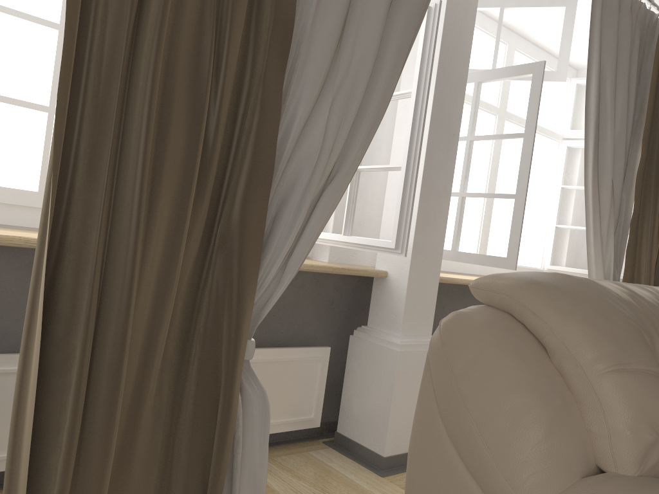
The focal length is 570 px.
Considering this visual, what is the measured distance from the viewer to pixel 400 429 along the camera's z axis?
2351 millimetres

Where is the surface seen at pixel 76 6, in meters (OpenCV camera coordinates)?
(-0.48, -0.46, 1.08)

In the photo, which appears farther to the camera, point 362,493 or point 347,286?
point 347,286

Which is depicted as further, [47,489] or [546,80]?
[546,80]

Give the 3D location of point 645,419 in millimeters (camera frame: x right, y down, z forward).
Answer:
(601, 328, 1087)

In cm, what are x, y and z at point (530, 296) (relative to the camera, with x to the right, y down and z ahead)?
(44, 11, 126)

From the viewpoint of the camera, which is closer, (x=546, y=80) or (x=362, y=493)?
(x=362, y=493)

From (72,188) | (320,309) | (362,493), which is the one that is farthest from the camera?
(320,309)

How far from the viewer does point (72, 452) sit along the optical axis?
3.64 ft

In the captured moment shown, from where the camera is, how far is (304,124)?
5.03 ft

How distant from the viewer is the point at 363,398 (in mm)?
2426

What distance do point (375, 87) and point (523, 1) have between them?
159 cm

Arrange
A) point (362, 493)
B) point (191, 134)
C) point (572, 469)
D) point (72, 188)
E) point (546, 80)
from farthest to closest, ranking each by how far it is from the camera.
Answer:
point (546, 80) → point (362, 493) → point (191, 134) → point (72, 188) → point (572, 469)

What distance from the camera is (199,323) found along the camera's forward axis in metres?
1.40

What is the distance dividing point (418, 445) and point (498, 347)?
29 cm

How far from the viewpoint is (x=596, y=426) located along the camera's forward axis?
1.11 m

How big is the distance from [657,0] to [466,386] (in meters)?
2.60

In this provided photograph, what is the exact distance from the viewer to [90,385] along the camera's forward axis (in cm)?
114

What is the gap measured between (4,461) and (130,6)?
1.37 meters

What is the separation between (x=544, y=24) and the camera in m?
3.30

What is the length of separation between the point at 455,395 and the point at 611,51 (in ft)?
6.54

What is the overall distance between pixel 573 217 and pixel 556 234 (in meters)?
0.15

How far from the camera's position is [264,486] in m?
1.53
